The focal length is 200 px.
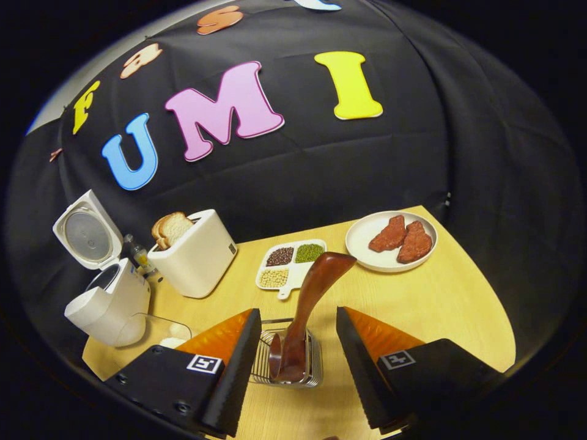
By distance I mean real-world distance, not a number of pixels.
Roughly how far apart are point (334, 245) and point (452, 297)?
0.931ft

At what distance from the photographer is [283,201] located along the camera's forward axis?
625 mm

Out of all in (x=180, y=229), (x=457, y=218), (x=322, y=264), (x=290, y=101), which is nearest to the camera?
(x=322, y=264)

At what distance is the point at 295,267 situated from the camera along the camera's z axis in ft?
1.291

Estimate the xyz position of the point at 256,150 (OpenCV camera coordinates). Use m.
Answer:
(-0.112, -0.239, 0.554)

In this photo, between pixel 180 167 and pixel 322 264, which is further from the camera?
pixel 180 167

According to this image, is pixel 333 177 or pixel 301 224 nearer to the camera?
pixel 333 177

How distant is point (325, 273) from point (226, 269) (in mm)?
407

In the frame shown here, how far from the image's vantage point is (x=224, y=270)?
0.461 meters

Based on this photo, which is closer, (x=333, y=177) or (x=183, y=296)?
(x=183, y=296)

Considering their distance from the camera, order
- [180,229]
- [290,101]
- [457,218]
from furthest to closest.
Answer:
1. [457,218]
2. [290,101]
3. [180,229]

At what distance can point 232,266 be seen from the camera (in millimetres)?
490

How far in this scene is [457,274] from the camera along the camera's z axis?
9.10 inches

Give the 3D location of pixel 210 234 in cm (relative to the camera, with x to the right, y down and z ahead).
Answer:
(-20.3, 4.1, 44.9)

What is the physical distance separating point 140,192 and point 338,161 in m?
0.762

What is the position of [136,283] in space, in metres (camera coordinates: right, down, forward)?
(-0.430, 0.191, 0.376)

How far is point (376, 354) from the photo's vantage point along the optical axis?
0.067m

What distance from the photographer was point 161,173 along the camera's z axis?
592 millimetres

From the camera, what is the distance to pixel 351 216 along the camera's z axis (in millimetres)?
631

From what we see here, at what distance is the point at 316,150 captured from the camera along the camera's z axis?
1.775 feet

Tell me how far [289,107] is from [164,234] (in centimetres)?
50.3

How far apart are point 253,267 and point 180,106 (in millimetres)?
643

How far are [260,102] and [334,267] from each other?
0.568 meters
